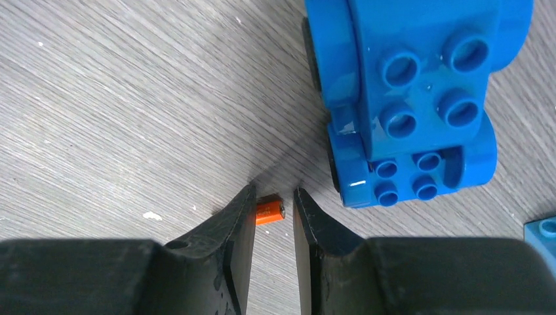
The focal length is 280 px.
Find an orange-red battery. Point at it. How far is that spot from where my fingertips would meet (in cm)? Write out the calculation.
Where the fingertips would meet: at (273, 190), depth ≈ 14.9 cm
Orange-red battery: at (271, 213), depth ≈ 15.1 cm
Forward = object depth - fingertip depth = 15.1 - 14.9 = 0.2 cm
Right of the fingertips ≈ -0.1 cm
Down from the fingertips ≈ 1.2 cm
Straight-line distance = √(forward² + right² + down²) = √(0.2² + (-0.1)² + 1.2²) = 1.2 cm
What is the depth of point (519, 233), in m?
0.17
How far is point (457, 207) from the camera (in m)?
0.15
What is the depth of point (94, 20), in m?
0.10
